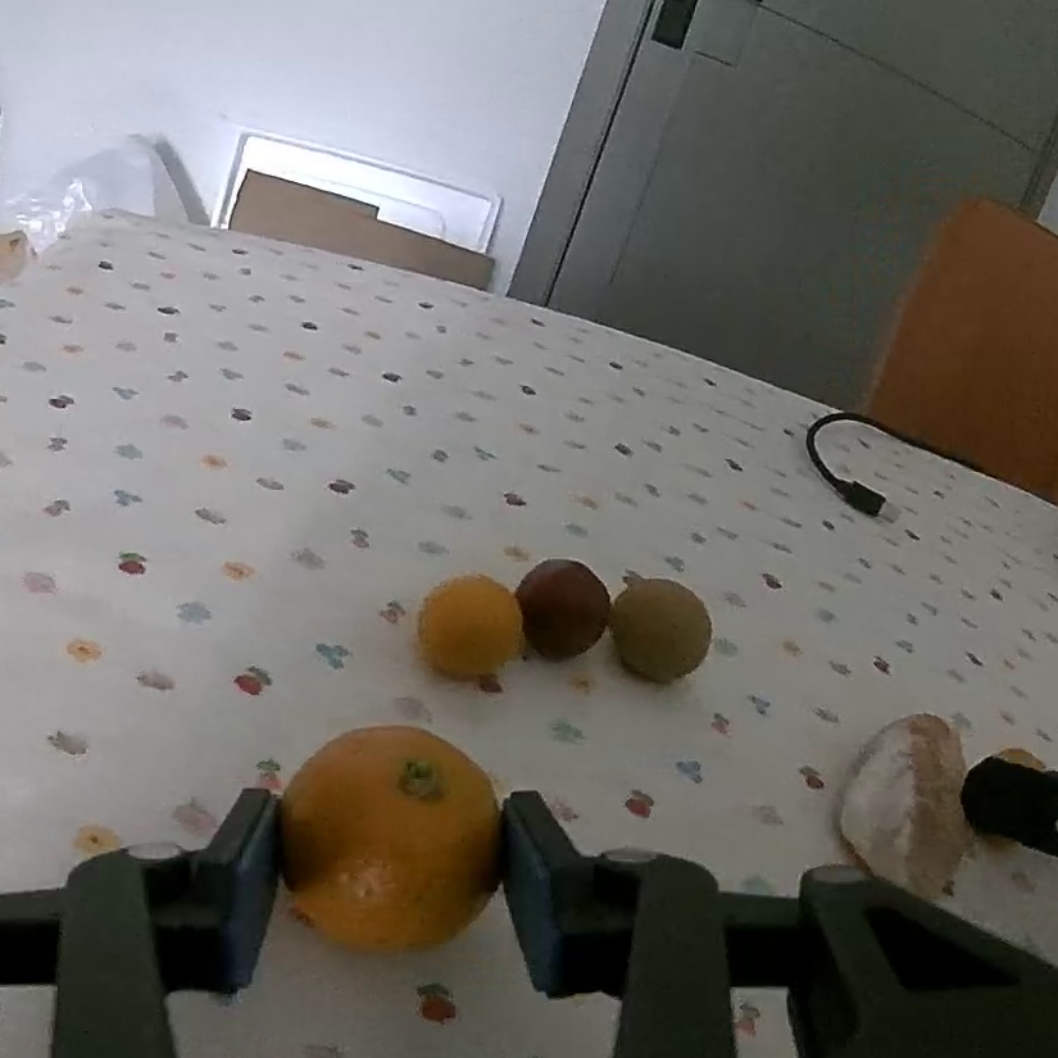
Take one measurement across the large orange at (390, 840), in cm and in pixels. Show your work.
Actual span ~ 3.6 cm
Edges: (390, 726), (390, 953)
Apparent span = 953 - 726 = 227 px
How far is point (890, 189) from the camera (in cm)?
146.0
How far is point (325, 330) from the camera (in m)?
0.377
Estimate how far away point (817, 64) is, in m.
1.355
